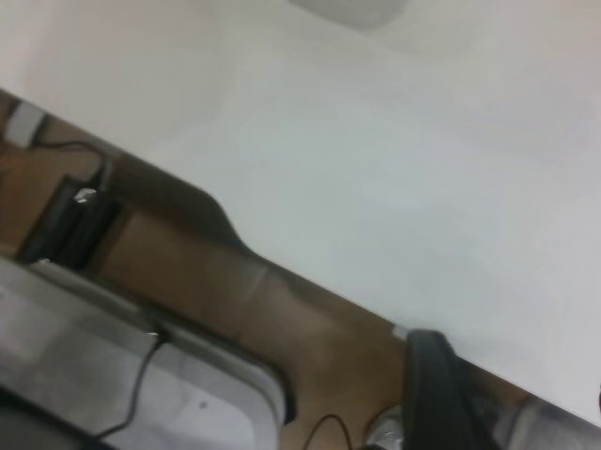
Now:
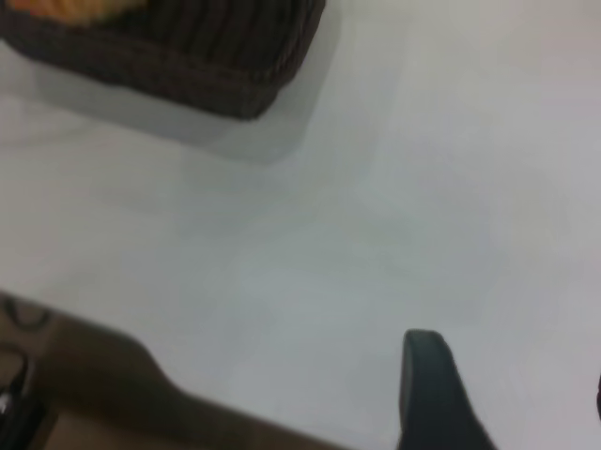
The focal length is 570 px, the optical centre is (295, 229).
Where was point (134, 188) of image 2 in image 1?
[220, 37]
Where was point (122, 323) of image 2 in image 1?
[201, 181]
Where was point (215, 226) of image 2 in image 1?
[299, 90]
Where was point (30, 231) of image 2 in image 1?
[115, 72]
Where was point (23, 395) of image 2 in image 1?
[101, 191]
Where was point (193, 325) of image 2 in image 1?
[268, 192]
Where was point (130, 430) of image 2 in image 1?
[195, 237]
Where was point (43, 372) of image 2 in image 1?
[119, 173]
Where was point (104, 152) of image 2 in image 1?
out of view
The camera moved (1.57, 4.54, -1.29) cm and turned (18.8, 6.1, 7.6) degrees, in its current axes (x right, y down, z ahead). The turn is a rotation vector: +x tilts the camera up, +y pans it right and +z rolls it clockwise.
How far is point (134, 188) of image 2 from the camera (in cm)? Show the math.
Same point in image 1: (220, 37)
Lens distortion: small
Without the rotation = (220, 37) rotated by (-18.8, -6.1, -7.6) degrees = (150, 244)
Disparity in y = 244 - 188 = 56 px
Pixels from centre = 244 - 229 = 15 px
Depth = (focal length × move down - pixels from centre × move ahead) / disparity = (570 × 4.54 - 15 × (-1.29)) / 56 = (2587.8 - (-19.35)) / 56 = 2607.15 / 56 = 46.6 cm
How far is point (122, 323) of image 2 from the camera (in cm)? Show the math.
Same point in image 1: (201, 181)
Lens distortion: small
Without the rotation = (201, 181) rotated by (-18.8, -6.1, -7.6) degrees = (140, 390)
Disparity in y = 390 - 323 = 67 px
Pixels from centre = 390 - 229 = 161 px
Depth = (focal length × move down - pixels from centre × move ahead) / disparity = (570 × 4.54 - 161 × (-1.29)) / 67 = (2587.8 - (-207.69)) / 67 = 2795.49 / 67 = 41.7 cm
